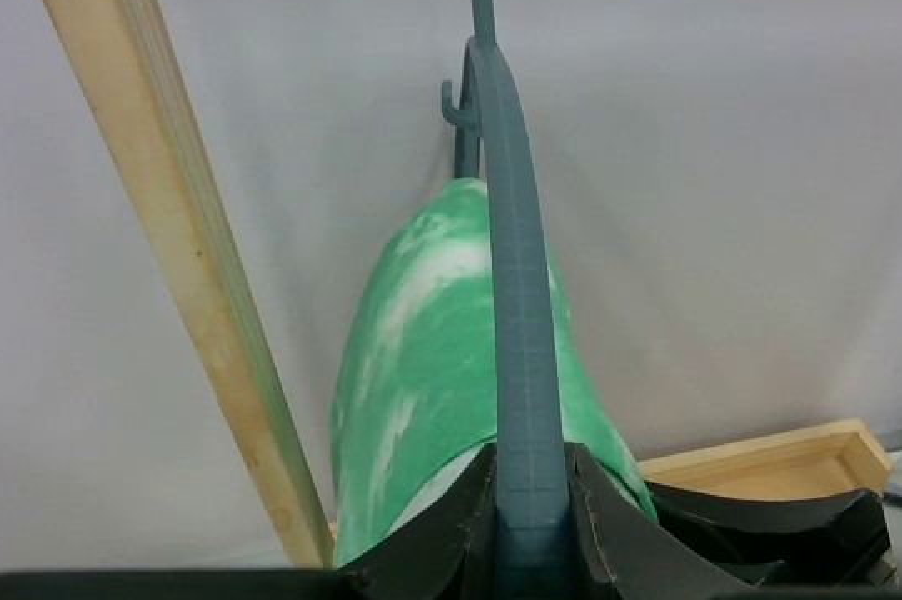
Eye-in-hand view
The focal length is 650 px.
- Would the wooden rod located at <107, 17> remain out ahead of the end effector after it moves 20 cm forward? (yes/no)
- no
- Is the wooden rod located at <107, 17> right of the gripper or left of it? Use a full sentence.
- To grasp the wooden rod located at <107, 17>, the jaws have to slide left.
